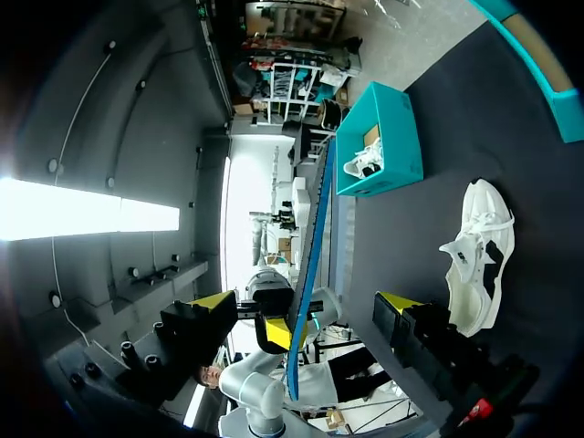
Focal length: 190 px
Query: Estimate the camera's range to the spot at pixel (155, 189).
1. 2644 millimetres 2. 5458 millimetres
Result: 1
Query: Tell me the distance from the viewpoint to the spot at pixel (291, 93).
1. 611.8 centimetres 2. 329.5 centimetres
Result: 2
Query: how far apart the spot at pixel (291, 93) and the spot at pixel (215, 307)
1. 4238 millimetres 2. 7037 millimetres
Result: 1
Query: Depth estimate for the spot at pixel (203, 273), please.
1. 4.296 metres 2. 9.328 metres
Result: 1
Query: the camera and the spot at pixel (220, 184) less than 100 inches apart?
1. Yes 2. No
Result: 2
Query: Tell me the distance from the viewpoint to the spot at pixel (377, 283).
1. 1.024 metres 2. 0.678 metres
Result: 2
